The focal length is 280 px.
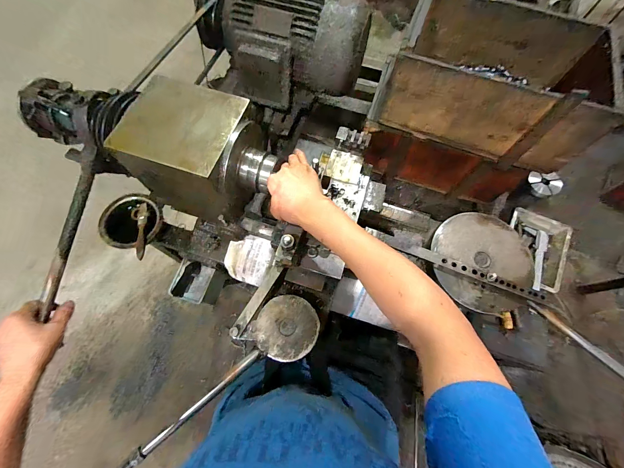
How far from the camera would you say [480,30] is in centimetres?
58.5

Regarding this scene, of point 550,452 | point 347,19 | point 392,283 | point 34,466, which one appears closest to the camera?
point 392,283

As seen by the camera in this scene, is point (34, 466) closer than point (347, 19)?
No

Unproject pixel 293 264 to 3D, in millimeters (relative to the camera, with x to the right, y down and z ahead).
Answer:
(-28, 48, 440)

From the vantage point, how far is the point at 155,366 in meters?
1.242

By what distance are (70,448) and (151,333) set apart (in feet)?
1.528

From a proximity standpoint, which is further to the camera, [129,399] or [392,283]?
[129,399]

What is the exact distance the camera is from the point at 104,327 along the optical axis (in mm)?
1288

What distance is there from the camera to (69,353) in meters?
1.219

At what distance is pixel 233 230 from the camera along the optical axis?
0.559 m

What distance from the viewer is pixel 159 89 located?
0.459 m

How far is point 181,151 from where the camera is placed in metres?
0.418

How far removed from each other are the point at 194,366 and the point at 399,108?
1266mm

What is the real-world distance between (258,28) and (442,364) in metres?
0.675

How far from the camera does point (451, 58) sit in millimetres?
645

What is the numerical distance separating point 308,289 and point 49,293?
0.399m

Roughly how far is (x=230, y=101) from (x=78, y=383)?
1423 millimetres

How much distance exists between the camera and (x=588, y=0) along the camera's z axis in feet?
5.407

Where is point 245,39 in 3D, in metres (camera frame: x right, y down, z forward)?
(-0.134, -0.390, 0.564)

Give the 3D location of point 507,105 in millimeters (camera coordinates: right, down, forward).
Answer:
(328, -215, 470)

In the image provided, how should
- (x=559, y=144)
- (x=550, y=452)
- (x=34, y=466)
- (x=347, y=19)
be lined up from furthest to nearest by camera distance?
1. (x=34, y=466)
2. (x=550, y=452)
3. (x=347, y=19)
4. (x=559, y=144)

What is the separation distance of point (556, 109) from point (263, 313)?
0.563 m

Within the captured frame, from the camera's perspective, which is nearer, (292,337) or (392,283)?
(392,283)
